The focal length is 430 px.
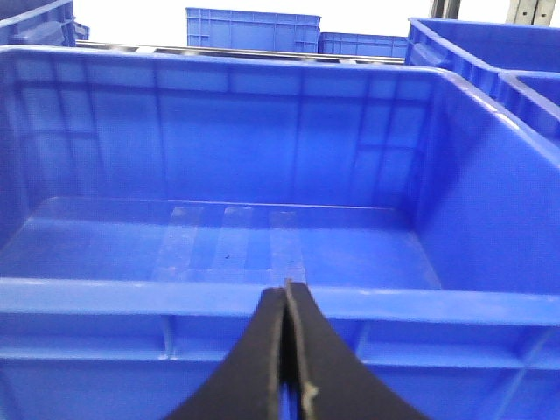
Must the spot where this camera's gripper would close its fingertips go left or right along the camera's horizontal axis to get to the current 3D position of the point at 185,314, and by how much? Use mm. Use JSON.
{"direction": "left", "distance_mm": 30}

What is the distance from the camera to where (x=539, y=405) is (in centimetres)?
17.6

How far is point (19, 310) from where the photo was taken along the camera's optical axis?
127 millimetres

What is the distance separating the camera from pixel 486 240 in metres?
0.312

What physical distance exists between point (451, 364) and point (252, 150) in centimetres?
31.3

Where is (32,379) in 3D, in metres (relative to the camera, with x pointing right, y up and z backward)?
(-0.093, -0.066, -0.159)

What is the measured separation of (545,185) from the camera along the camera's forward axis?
10.02 inches

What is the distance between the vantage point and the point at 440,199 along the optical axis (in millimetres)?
388

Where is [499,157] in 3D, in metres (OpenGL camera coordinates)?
(0.151, 0.030, -0.302)

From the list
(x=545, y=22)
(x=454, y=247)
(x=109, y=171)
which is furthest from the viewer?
(x=545, y=22)

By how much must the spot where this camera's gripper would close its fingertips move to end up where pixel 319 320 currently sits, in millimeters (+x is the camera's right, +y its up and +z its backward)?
(7, 6, 25)

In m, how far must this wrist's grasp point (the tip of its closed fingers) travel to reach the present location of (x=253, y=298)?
0.020

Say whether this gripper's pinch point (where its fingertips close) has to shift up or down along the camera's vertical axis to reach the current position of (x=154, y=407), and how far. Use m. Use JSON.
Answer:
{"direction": "down", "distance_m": 0.049}

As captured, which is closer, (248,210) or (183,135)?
(183,135)

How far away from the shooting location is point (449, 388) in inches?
6.49

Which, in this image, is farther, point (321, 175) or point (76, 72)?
point (321, 175)

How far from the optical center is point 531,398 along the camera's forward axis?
17.2 cm

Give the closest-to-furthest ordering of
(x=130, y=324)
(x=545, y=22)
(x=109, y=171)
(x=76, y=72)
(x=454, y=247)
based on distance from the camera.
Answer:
1. (x=130, y=324)
2. (x=454, y=247)
3. (x=76, y=72)
4. (x=109, y=171)
5. (x=545, y=22)

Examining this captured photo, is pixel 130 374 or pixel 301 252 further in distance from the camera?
pixel 301 252

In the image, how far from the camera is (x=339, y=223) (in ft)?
1.453

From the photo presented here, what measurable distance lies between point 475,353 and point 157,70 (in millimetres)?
341

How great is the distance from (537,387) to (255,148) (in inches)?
12.42

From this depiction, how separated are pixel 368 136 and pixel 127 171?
0.246 m

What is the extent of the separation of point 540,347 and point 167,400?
0.136 m

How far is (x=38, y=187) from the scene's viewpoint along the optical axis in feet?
1.414

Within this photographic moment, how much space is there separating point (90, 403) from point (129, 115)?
0.970 ft

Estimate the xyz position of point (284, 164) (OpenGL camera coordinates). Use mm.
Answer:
(1, 38, -438)
